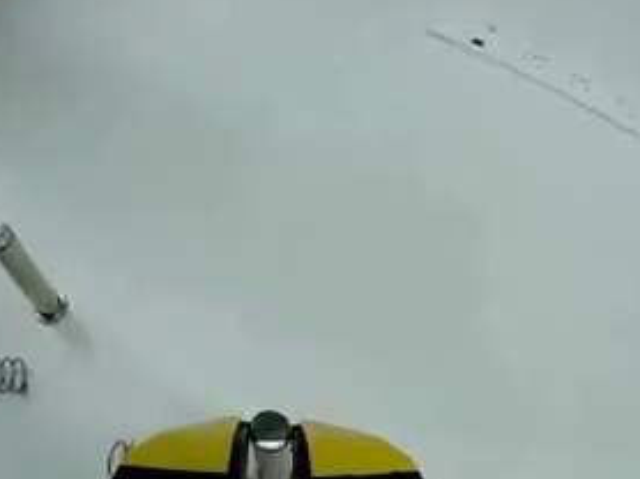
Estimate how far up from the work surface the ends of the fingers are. The tips are 0.053 metres up.
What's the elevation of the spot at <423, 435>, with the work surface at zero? Its height is 0.000 metres.
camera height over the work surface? The camera is at 0.189 metres.
